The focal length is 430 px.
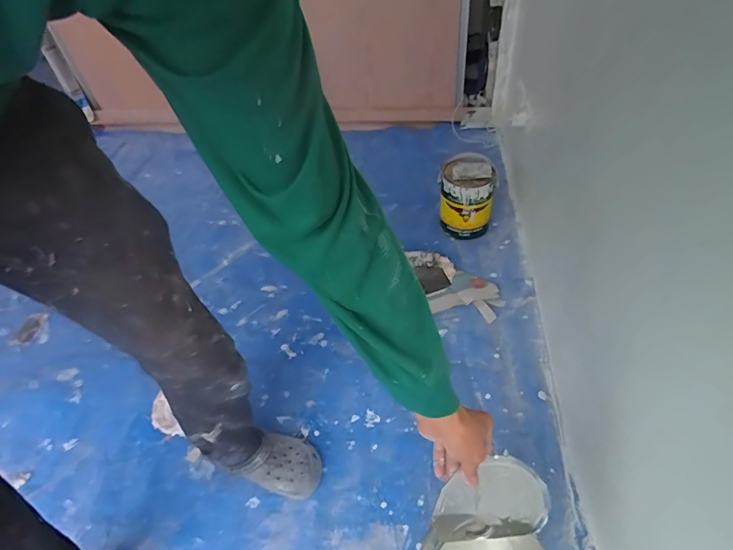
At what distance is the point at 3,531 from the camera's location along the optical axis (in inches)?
23.04

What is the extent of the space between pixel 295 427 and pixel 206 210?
0.889 metres

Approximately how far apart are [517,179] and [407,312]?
1278mm

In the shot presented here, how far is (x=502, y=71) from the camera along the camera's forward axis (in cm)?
151.7

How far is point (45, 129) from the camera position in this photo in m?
0.473

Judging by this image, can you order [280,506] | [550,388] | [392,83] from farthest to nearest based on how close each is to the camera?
[392,83], [550,388], [280,506]

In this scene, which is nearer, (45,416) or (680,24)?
(680,24)

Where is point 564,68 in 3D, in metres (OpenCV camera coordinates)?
(0.465, -0.484, 0.970)

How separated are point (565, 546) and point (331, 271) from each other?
2.388ft

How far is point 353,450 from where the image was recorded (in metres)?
0.909

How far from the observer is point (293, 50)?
0.802ft

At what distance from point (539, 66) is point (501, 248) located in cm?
51.9

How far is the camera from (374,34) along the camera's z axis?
5.297 ft

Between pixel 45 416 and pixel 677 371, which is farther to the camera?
pixel 45 416

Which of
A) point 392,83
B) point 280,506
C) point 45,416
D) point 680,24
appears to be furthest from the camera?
point 392,83

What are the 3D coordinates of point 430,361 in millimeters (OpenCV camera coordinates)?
(65, 86, 424)

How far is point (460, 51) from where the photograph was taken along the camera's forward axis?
5.114ft

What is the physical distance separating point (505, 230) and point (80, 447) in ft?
4.043

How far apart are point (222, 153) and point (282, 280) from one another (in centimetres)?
98.8

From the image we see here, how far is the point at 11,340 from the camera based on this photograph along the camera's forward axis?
48.81 inches

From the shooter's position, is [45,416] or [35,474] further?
[45,416]

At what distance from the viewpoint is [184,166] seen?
1705mm

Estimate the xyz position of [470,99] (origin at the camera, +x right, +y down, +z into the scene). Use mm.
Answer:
(426, -716, 1716)
